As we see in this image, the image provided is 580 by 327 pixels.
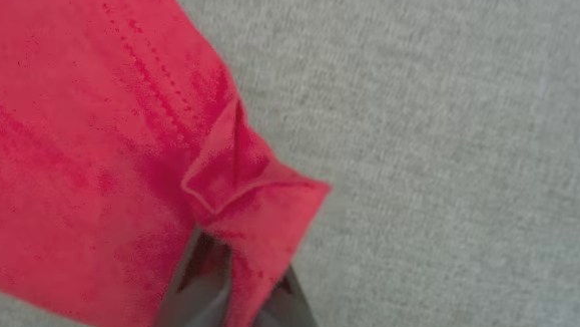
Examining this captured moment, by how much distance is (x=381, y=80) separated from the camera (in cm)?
13.7

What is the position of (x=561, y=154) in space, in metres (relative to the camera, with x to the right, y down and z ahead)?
(0.075, -0.002, 0.149)

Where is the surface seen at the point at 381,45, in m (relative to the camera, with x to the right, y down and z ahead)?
(0.024, -0.031, 0.137)

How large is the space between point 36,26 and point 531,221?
0.479 ft

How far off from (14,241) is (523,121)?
0.473ft

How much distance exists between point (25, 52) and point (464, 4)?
0.390 ft

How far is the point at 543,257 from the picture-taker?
0.491ft

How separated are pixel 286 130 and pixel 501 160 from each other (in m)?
0.06

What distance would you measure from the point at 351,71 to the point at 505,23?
0.04m

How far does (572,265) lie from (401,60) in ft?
0.25

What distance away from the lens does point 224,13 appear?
5.09 inches

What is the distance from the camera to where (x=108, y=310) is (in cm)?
13.1

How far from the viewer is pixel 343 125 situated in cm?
13.6

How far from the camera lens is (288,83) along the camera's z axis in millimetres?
133

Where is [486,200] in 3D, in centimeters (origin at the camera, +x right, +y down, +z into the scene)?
(5.3, 1.0, 14.5)

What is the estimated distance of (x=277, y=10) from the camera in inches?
5.18

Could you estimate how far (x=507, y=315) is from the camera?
149 mm

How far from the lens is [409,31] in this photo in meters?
0.14
